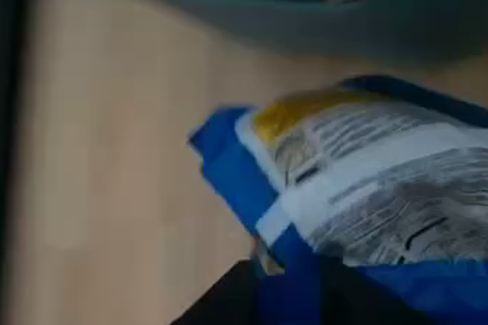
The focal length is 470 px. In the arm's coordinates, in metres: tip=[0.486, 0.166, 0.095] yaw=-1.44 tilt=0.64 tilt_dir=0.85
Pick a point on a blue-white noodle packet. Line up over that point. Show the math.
Blue-white noodle packet: pixel (440, 229)
Where the gripper would land: (297, 286)
Offset right in the image ~ 0.031 m
Offset up in the image ~ 0.013 m
Image right, in the arm's axes = (cos(yaw), sin(yaw)) = (cos(-1.44), sin(-1.44)) = (0.130, -0.991)
Image up, in the arm's axes = (-sin(yaw), cos(yaw)) = (0.991, 0.130)
Move = offset right * image right + offset up * image up = 0.031 * (0.130, -0.991) + 0.013 * (0.991, 0.130) = (0.017, -0.029) m
New position = tip + move = (0.486, 0.166) + (0.017, -0.029) = (0.503, 0.137) m
Length of the move = sqrt(0.017**2 + (-0.029)**2) = 0.034 m
Lined up already (within 0.02 m)? 0.034 >= 0.02, so no
